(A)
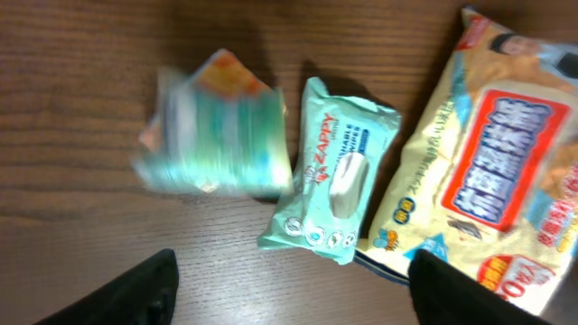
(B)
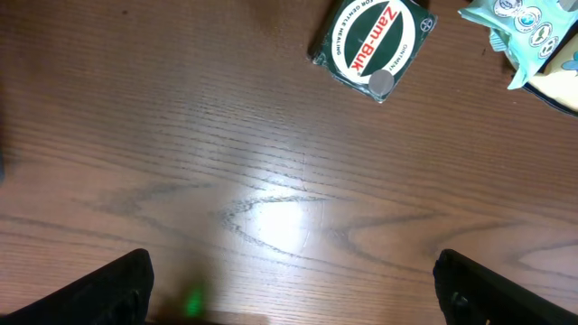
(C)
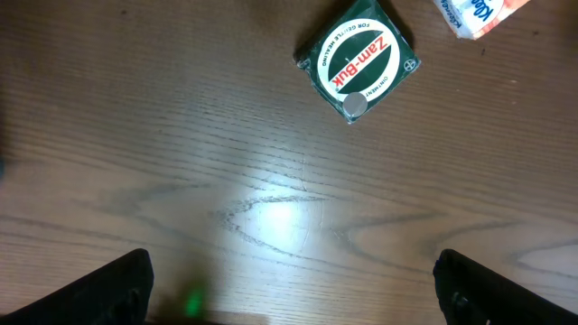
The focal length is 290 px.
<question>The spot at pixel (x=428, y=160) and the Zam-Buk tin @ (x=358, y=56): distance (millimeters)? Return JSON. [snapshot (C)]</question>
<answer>{"answer_mm": 120}</answer>
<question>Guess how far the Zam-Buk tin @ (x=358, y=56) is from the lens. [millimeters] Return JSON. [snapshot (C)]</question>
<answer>{"answer_mm": 195}</answer>
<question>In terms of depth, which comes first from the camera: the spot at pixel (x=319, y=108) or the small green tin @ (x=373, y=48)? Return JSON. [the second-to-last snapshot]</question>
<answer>{"answer": "small green tin @ (x=373, y=48)"}</answer>
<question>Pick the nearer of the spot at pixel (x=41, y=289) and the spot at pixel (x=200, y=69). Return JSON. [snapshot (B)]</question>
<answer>{"answer": "spot at pixel (x=200, y=69)"}</answer>
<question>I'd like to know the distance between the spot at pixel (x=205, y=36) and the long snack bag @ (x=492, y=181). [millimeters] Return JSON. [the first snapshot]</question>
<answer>{"answer_mm": 204}</answer>
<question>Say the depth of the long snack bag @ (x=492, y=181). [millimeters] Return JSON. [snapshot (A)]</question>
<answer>{"answer_mm": 182}</answer>
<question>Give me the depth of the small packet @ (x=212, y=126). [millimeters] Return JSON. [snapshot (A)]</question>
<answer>{"answer_mm": 146}</answer>
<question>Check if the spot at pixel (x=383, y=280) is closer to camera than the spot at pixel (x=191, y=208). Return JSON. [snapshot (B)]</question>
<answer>{"answer": false}</answer>
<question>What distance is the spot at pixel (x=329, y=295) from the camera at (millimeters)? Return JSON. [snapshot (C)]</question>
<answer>{"answer_mm": 329}</answer>
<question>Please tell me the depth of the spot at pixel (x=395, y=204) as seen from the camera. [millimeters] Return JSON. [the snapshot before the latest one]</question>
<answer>{"answer_mm": 273}</answer>
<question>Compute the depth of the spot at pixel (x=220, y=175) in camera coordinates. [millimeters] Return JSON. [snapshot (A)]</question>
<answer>{"answer_mm": 150}</answer>
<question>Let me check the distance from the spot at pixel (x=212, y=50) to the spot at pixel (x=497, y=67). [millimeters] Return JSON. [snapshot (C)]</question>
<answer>{"answer_mm": 217}</answer>
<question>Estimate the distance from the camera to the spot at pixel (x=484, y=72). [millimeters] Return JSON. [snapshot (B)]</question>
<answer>{"answer_mm": 225}</answer>
